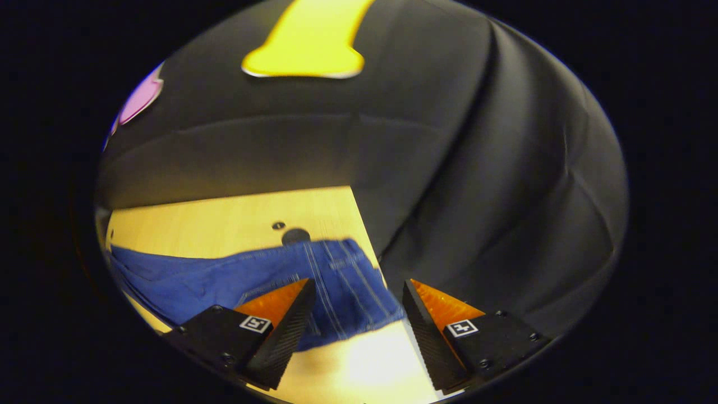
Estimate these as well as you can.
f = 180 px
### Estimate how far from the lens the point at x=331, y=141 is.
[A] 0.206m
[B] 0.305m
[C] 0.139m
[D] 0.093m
B

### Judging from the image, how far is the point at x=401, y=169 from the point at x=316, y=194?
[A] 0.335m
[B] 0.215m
B

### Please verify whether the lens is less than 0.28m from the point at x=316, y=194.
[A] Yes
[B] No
B

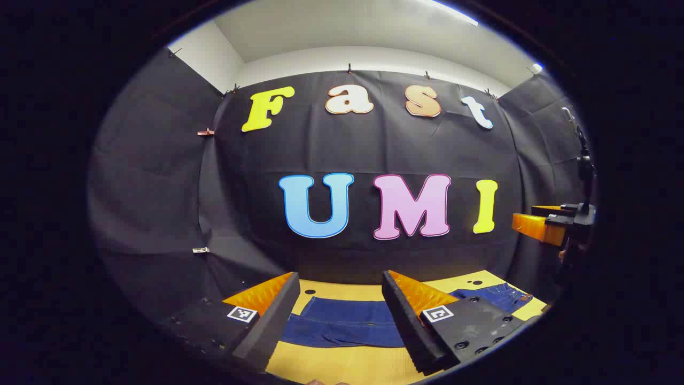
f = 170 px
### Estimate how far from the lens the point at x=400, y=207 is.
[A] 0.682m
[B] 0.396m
A

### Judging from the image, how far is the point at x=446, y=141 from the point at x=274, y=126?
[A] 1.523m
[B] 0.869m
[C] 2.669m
B

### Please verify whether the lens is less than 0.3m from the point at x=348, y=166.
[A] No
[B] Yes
A

